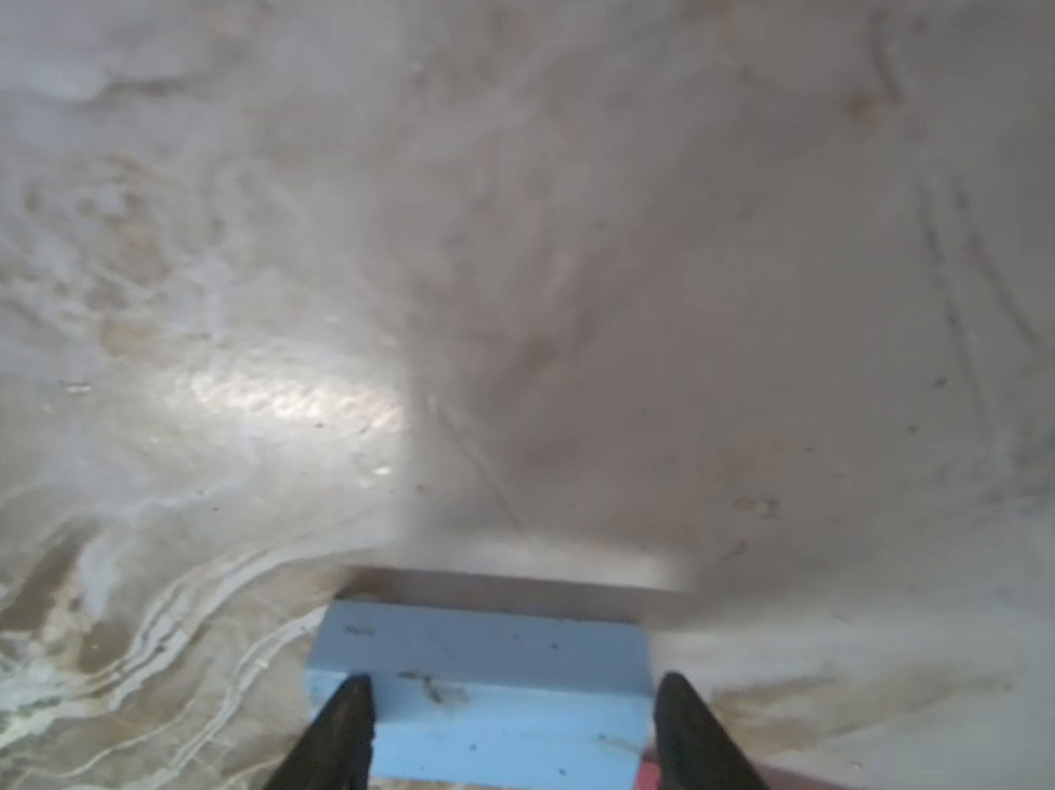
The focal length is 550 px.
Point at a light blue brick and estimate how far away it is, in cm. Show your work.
Pixel: (514, 702)
Edges: (471, 783), (485, 613)
Span in pixels = √((485 − 471)² + (783 − 613)²) = 171 px
Physical span ≈ 3.1 cm
Depth = focal length × physical span / span in pixels = 550 × 3.1 / 171 = 10.0 cm
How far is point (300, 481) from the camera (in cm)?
9.5
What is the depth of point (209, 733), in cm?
12.8
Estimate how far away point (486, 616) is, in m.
0.10
